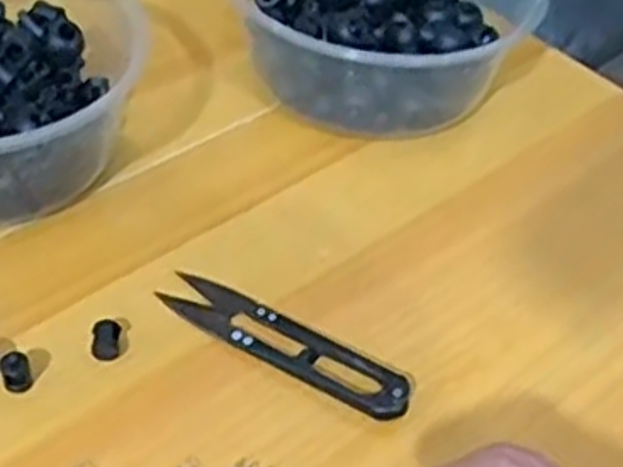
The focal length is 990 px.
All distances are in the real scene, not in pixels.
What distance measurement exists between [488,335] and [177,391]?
11.8 cm

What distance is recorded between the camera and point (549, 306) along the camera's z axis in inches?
15.08

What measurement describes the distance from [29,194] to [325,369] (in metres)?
0.128

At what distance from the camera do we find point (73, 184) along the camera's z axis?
384mm

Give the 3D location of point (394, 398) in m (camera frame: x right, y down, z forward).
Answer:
(0.028, 0.056, 0.332)

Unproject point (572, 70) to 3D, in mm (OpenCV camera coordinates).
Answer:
(127, -78, 495)

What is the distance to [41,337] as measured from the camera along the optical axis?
1.149 feet

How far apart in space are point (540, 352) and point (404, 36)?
163mm

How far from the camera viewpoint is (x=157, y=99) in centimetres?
45.6

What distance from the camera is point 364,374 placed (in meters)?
0.348

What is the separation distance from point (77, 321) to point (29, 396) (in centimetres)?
3.6

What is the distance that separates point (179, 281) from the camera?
14.73 inches

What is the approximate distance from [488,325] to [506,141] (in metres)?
0.112

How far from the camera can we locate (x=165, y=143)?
1.430 ft

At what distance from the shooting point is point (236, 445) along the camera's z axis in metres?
0.324

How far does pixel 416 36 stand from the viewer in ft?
1.471

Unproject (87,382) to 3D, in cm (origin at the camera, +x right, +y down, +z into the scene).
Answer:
(-7.7, 5.1, 33.6)
